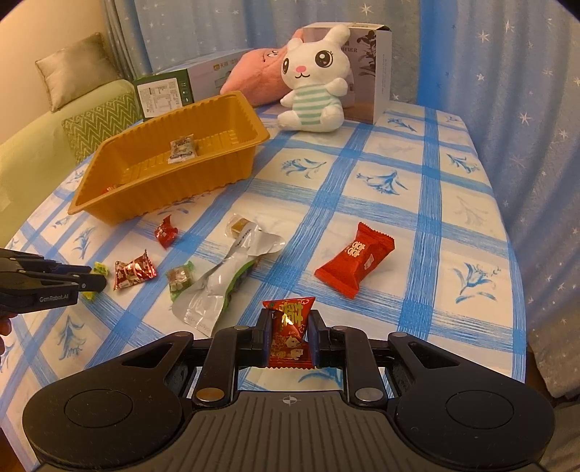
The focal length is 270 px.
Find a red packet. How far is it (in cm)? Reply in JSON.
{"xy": [357, 260], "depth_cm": 21.6}
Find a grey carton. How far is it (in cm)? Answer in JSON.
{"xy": [366, 73], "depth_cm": 37.4}
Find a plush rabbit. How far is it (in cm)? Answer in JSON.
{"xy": [315, 84], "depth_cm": 36.0}
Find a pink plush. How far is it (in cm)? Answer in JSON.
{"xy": [253, 80], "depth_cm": 46.1}
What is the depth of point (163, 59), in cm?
97.9
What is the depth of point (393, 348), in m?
0.080
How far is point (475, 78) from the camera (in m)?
0.407
